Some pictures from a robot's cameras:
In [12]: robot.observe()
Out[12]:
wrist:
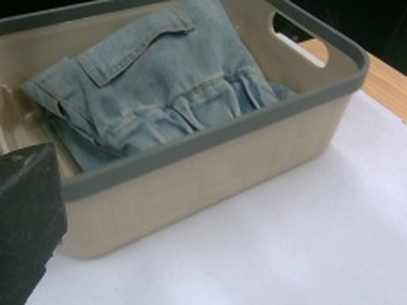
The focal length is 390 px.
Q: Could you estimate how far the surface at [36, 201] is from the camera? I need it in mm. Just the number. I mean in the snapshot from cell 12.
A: 82
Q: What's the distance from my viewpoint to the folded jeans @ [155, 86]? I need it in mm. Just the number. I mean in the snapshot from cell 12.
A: 302
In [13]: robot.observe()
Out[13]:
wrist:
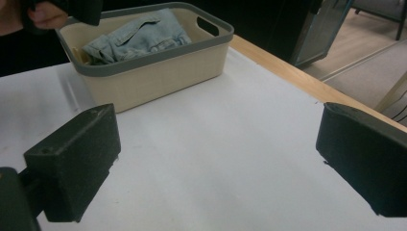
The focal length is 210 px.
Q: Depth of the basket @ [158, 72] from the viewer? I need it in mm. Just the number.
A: 320
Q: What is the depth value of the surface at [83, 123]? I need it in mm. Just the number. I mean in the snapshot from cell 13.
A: 73
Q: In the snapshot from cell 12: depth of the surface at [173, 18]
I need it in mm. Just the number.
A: 337
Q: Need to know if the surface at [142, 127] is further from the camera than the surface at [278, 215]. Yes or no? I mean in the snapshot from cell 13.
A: Yes
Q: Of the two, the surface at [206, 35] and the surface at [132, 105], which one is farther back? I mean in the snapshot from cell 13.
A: surface at [206, 35]
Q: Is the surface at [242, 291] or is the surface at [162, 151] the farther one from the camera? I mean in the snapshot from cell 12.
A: surface at [242, 291]
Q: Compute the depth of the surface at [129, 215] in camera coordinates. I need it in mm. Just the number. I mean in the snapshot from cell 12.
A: 244
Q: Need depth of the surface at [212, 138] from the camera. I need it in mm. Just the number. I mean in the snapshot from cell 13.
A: 304
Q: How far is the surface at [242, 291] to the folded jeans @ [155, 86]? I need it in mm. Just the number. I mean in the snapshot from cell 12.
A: 164
